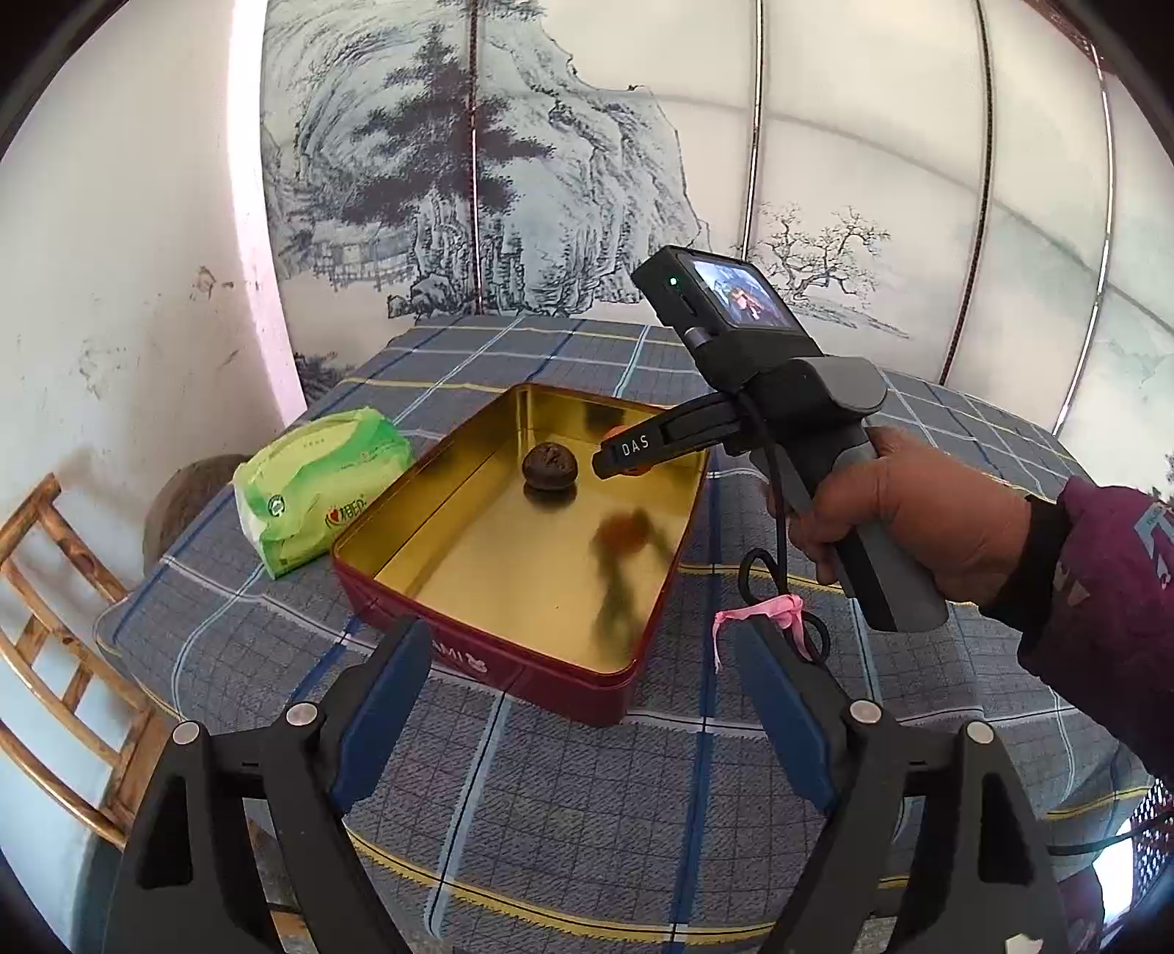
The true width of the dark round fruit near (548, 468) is 4.1 cm.
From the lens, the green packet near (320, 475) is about 26.5 cm away.
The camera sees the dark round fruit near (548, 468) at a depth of 33.3 cm.
